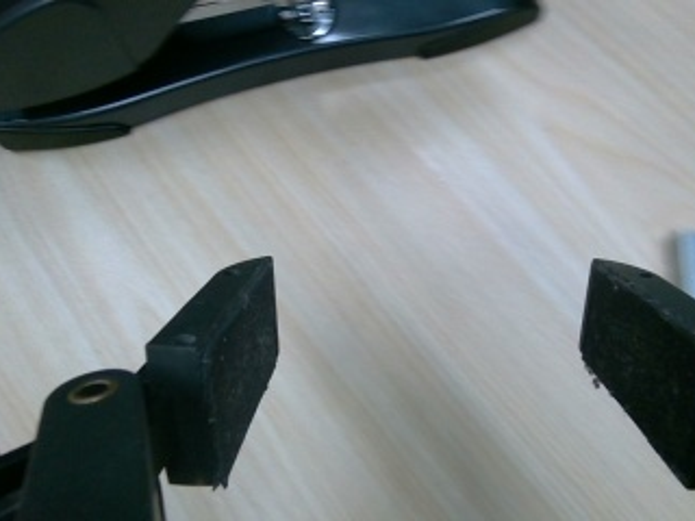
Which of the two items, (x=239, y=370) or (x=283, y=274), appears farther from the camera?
(x=283, y=274)

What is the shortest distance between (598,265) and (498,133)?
0.399ft

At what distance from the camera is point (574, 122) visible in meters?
0.197

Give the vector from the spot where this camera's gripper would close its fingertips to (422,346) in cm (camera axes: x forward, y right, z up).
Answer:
(6.3, 1.0, -2.5)

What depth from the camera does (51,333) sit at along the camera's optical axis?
18.5 cm

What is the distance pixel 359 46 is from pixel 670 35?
146 millimetres

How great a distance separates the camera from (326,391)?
17.2 cm

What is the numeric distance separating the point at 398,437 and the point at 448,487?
24 millimetres

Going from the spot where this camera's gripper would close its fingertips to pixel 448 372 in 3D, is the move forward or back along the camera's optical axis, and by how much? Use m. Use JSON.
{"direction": "forward", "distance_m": 0.060}

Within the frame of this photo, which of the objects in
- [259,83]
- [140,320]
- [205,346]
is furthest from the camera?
[259,83]

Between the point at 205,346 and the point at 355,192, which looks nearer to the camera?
the point at 205,346

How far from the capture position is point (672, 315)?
0.070 metres

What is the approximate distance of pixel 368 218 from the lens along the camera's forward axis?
0.623 feet

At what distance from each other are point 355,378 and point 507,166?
107mm

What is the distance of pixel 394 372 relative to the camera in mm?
172

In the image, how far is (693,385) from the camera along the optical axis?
0.212 ft

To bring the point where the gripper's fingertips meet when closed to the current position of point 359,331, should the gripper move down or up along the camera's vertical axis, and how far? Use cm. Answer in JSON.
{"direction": "down", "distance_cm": 2.0}

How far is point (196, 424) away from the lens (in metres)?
0.070

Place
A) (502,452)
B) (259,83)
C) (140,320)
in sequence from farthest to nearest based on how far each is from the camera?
(259,83)
(140,320)
(502,452)

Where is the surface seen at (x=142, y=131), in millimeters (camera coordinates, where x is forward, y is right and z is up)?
(207, -86, 55)

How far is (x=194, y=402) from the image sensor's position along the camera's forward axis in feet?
0.227

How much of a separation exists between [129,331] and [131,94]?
9.5 cm

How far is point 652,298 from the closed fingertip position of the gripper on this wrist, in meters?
0.049

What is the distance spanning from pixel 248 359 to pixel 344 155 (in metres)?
0.131

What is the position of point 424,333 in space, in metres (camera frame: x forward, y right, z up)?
(0.175, 0.029, -0.027)

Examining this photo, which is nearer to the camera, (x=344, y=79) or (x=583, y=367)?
(x=583, y=367)

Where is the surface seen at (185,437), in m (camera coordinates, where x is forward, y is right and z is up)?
(0.071, -0.023, -0.026)
